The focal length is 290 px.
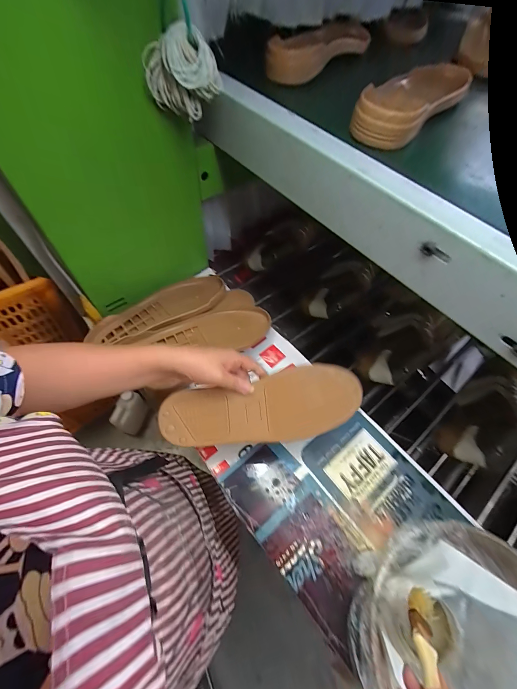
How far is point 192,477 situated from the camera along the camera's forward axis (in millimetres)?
496

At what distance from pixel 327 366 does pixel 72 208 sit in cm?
54.3

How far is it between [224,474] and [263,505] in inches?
3.04

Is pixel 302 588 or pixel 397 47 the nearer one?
pixel 302 588

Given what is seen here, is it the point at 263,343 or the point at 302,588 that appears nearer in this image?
the point at 302,588

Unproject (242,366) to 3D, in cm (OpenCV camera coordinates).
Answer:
(-2.3, 3.3, 42.4)

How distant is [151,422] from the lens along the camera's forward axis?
1.332 meters

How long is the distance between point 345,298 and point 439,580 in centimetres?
51.5

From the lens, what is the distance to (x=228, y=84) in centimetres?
39.5

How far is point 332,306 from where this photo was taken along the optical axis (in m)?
0.655

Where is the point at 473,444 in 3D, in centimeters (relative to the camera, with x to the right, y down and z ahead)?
(38.0, 17.7, 50.7)

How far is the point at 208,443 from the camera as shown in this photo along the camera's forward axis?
40.6cm

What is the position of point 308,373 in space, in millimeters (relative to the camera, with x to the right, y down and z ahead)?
(74, 43, 425)

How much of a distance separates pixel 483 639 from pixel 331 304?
0.543 meters

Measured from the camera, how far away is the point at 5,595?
15.8 centimetres

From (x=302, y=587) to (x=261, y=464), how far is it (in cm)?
16.7

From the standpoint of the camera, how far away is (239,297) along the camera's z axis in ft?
2.007

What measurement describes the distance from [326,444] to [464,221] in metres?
0.375

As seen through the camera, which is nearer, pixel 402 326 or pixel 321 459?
pixel 321 459

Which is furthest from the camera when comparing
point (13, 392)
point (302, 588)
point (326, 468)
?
point (326, 468)

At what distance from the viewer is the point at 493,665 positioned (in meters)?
0.300

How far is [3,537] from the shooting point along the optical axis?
167 millimetres

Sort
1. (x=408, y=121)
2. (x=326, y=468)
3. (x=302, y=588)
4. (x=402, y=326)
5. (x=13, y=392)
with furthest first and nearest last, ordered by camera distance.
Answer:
1. (x=402, y=326)
2. (x=326, y=468)
3. (x=302, y=588)
4. (x=408, y=121)
5. (x=13, y=392)
